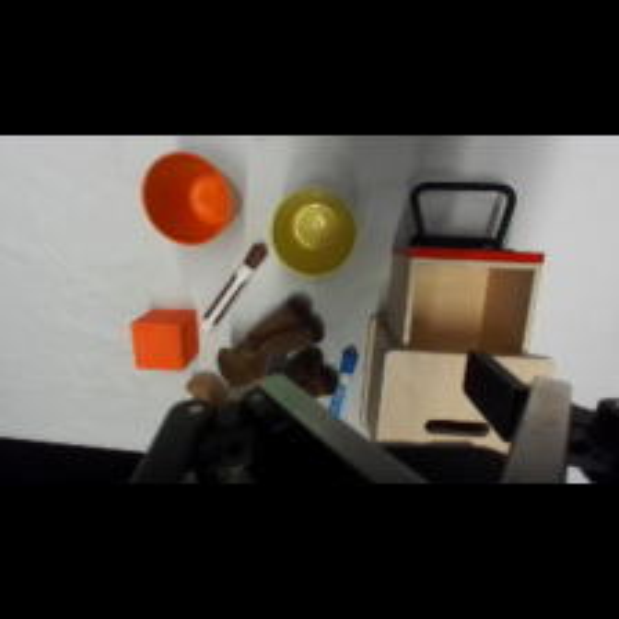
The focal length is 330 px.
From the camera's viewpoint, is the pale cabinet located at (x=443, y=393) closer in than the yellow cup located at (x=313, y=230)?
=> yes
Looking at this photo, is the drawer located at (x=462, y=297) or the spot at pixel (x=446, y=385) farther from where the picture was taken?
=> the drawer located at (x=462, y=297)
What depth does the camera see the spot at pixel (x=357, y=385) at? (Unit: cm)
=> 43.4 centimetres
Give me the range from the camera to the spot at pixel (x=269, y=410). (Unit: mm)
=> 101 millimetres
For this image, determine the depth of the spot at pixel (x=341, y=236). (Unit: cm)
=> 36.9 centimetres
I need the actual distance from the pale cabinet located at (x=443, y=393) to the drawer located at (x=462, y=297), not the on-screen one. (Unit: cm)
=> 13.5 centimetres
